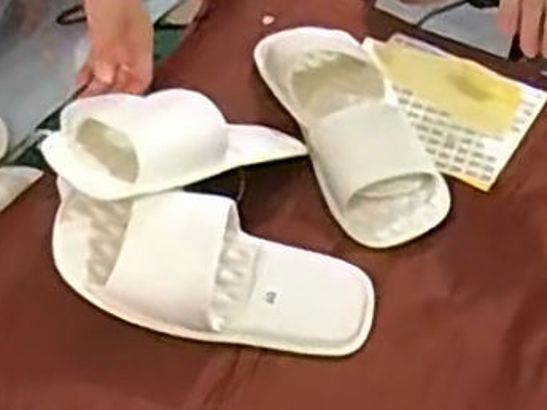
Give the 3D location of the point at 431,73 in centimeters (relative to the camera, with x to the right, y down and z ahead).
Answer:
(15.1, -12.5, 93.5)

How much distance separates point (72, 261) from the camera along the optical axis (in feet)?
2.344

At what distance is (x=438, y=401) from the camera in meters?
0.705

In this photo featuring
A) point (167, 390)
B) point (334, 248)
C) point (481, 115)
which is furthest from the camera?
point (481, 115)

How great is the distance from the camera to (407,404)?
0.703 metres

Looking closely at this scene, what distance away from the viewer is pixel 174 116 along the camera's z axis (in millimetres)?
739

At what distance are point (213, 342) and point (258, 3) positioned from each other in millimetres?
422

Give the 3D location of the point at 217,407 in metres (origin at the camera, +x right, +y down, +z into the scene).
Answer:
(-0.039, 0.142, 0.696)

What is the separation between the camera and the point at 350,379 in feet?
2.346

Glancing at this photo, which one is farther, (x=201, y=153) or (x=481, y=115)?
(x=481, y=115)

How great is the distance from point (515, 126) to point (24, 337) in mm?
484

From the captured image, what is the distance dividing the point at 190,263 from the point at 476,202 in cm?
27.0

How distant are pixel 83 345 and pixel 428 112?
0.393 meters

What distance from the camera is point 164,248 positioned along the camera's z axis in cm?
71.2

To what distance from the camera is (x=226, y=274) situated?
0.748 m

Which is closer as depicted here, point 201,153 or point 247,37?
point 201,153

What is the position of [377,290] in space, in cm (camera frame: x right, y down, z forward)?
(8.2, 6.7, 76.9)

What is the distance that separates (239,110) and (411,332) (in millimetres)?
285

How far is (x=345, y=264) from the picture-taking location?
0.770m

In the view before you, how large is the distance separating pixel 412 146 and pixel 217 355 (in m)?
0.253

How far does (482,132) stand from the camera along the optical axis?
90.6 centimetres

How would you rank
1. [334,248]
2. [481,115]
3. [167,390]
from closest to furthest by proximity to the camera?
1. [167,390]
2. [334,248]
3. [481,115]

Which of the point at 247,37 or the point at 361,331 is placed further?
the point at 247,37
